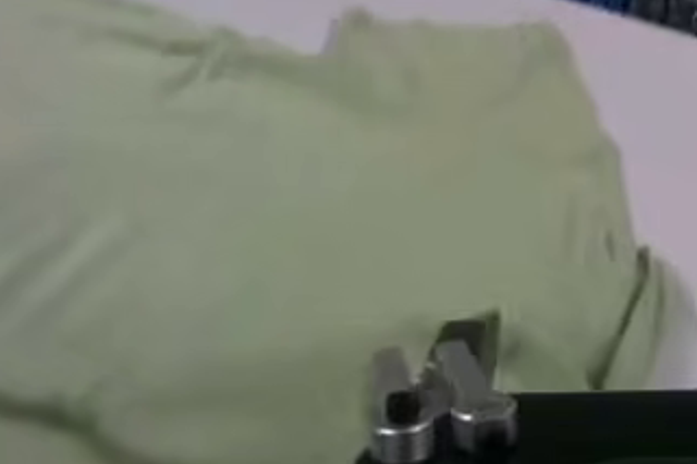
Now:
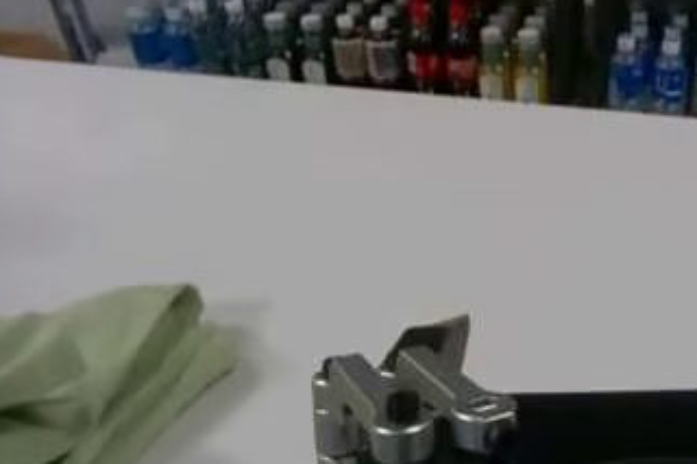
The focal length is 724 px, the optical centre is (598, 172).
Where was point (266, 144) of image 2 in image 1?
out of view
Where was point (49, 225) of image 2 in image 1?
out of view
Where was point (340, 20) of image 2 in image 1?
out of view
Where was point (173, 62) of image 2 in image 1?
out of view
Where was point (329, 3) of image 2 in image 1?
out of view
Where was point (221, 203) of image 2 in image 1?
out of view
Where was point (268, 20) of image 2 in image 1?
out of view
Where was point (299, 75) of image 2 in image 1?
out of view
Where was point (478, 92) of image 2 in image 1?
out of view
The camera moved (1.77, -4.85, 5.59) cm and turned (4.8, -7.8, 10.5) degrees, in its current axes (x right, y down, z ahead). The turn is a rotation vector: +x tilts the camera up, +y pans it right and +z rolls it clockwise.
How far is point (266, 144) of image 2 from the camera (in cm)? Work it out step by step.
Same point in image 1: out of view, so can't triangulate
Estimated depth ≈ 53.5 cm
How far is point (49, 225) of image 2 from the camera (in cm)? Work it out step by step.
Same point in image 1: out of view, so can't triangulate
Estimated depth ≈ 44.6 cm
